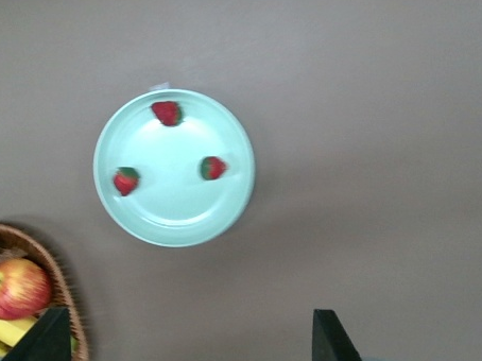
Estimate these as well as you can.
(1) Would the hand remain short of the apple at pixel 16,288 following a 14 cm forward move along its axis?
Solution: Yep
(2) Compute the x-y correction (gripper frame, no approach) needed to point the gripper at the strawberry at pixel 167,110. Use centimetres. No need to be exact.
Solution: 5 cm to the left / 10 cm up
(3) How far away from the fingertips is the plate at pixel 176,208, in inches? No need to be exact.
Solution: 15 in
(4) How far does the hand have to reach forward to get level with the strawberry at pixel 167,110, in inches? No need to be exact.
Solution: 14 in
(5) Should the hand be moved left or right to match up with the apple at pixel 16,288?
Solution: Left
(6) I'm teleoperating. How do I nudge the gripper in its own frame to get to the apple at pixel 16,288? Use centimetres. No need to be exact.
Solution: 23 cm to the left / 12 cm down / 31 cm forward
